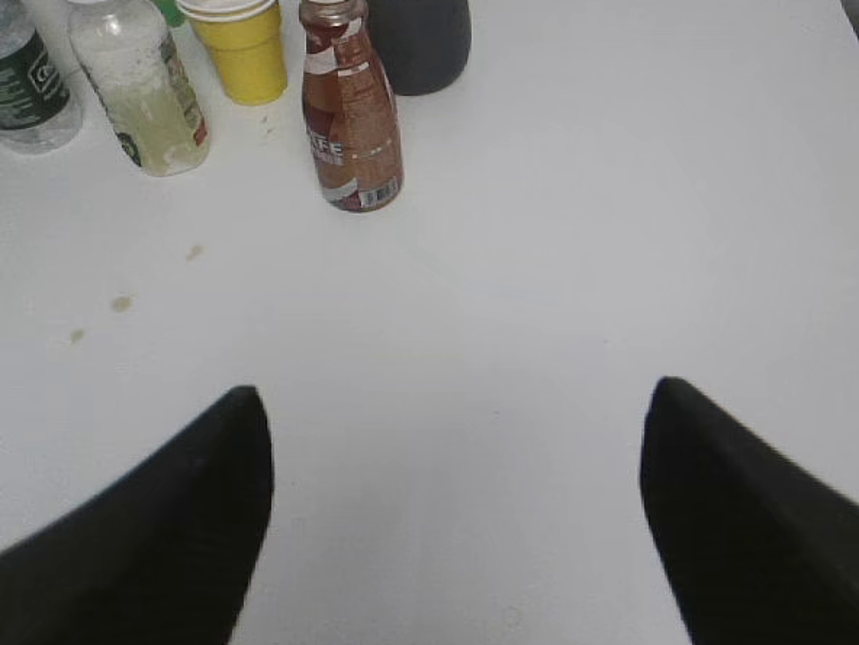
### To get to the cup, what vertical direction in the photo does the bottle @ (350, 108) need to move in?
up

### State whether the cup appears to the right or left of the fingertips in the image.
left

### Right or left — which way should the gripper go to back away from the bottle?
right

